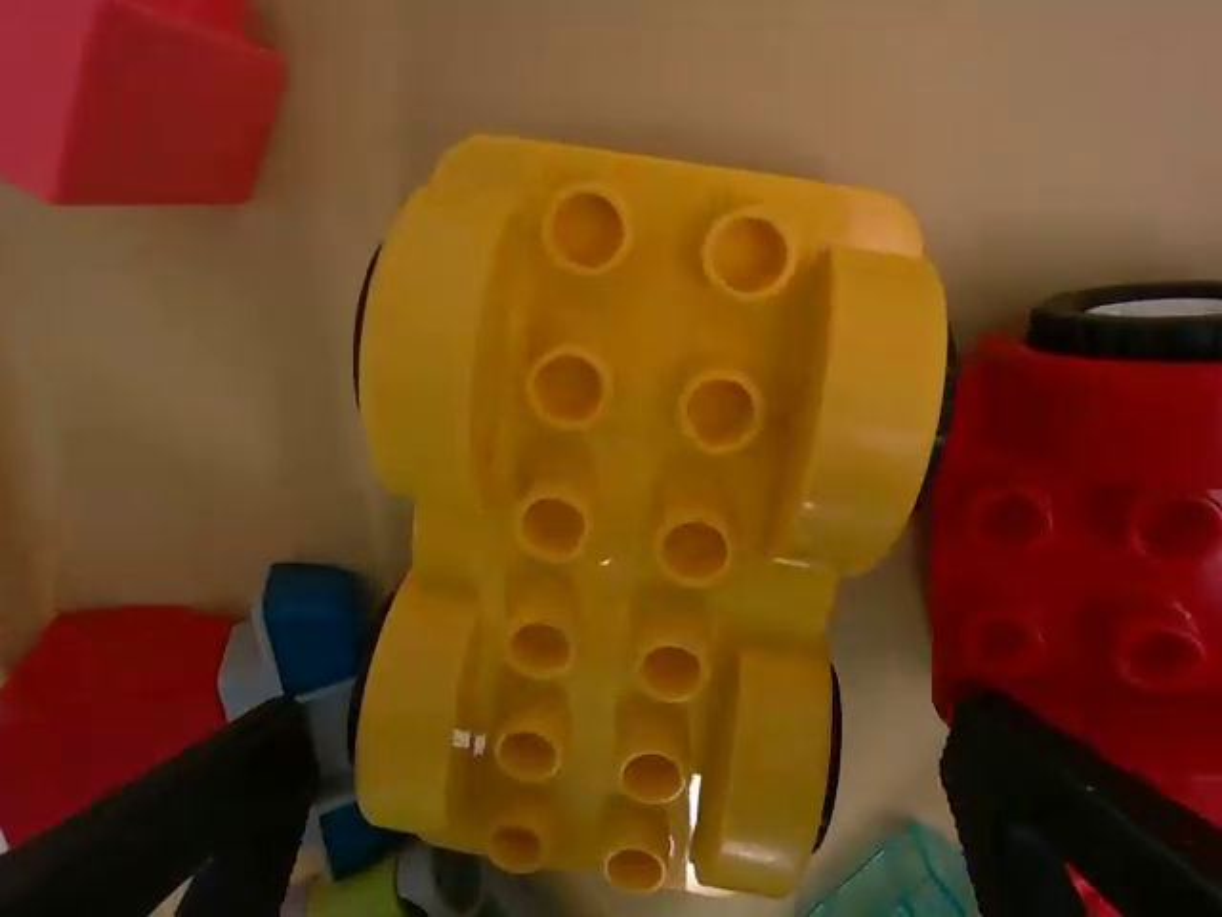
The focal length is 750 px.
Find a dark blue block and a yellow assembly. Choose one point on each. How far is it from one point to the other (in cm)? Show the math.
Dark blue block: pixel (312, 600), depth ≈ 10.7 cm
Yellow assembly: pixel (652, 377), depth ≈ 8.0 cm
Gap in the image plane ≈ 5.6 cm
Depth gap = 10.7 − 8.0 = 2.7 cm
Total distance = √(gap in the image plane² + depth gap²) = √(5.6² + 2.7²) = 6.2 cm
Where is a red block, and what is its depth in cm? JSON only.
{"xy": [134, 100], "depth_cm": 7.3}
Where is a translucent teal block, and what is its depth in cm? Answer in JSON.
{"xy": [913, 877], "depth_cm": 12.0}
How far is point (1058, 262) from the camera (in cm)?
9.3
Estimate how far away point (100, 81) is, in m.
0.068
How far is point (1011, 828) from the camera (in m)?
0.080
